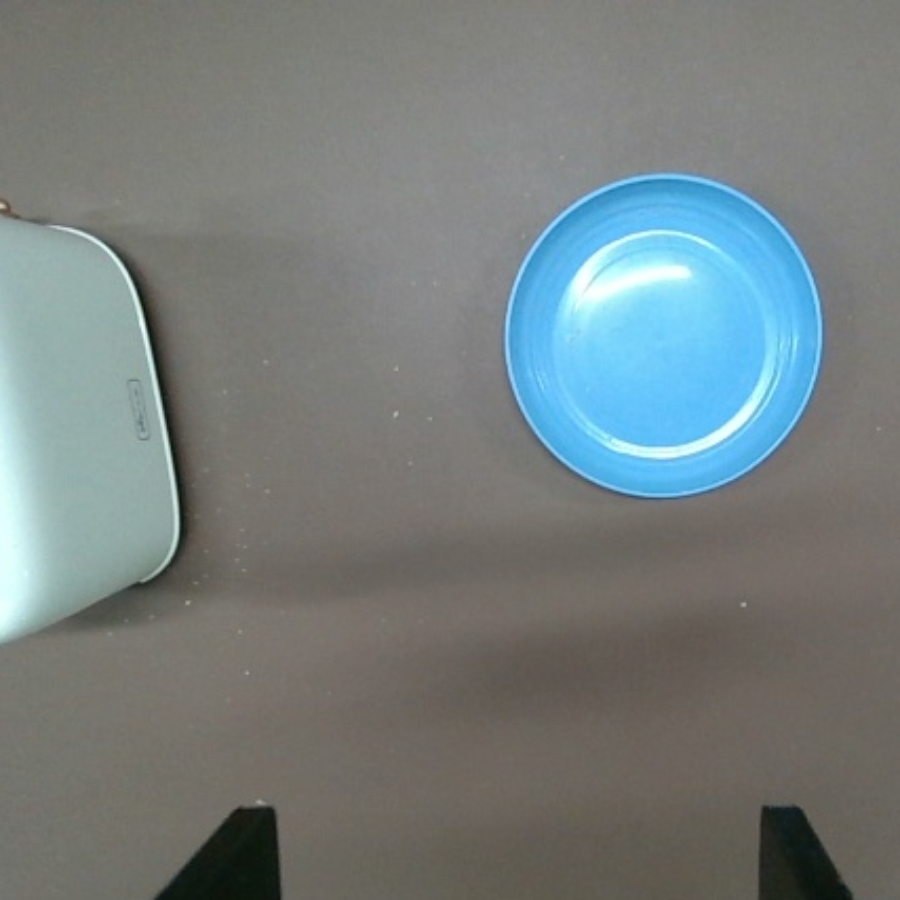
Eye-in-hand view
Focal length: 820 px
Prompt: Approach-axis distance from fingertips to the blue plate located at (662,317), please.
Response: Approximately 37.5 centimetres.

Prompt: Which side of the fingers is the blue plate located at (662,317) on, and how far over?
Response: Right by 6.7 centimetres.

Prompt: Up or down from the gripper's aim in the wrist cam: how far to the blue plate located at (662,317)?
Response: Up by 15.7 centimetres.

